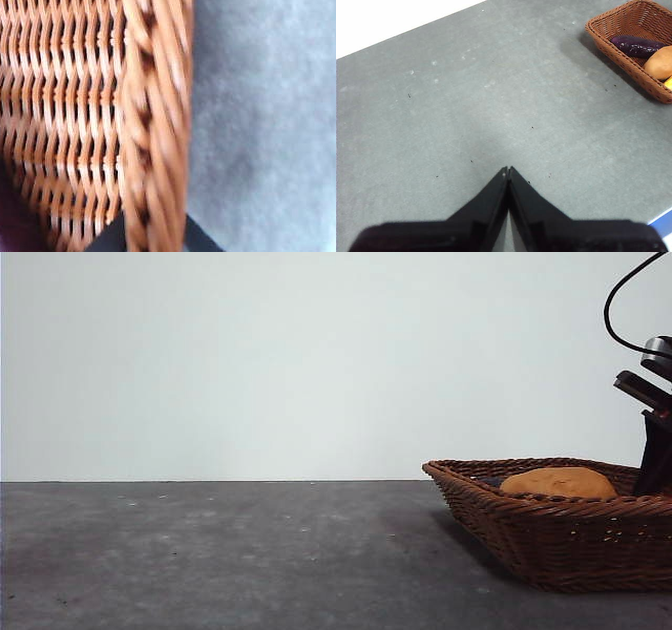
* **lens-to-pixel column 286, row 5 distance:** 15.4 cm
* **depth at pixel column 157, row 207:** 9.4 cm
* **pixel column 85, row 101 camera range:** 17.0 cm
* **estimated depth of pixel column 45, row 214:** 16.8 cm
* **depth reading for pixel column 289, row 166:** 15.4 cm
* **distance to pixel column 284, row 129 minus distance to pixel column 87, row 250:** 5.5 cm
